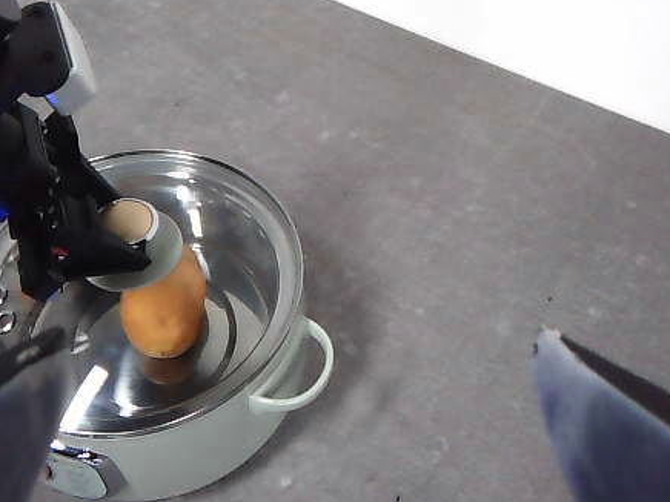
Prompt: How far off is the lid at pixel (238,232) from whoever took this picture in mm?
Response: Approx. 561 millimetres.

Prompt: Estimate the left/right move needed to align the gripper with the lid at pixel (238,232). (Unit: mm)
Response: Left: 52 millimetres.

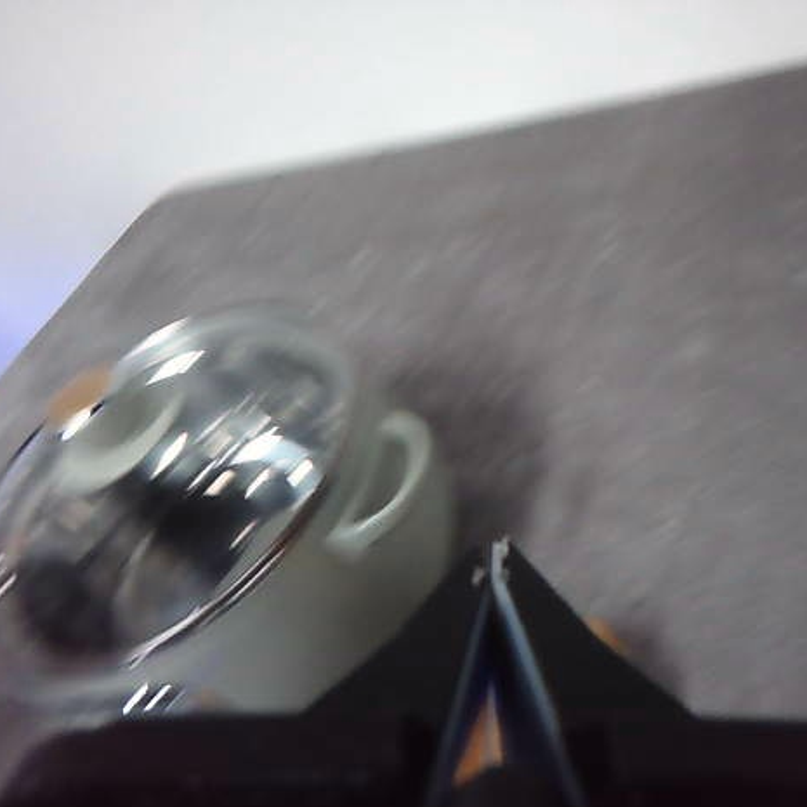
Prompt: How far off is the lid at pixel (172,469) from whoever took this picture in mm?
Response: Approx. 506 millimetres.

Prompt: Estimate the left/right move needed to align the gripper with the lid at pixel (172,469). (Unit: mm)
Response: Left: 205 millimetres.

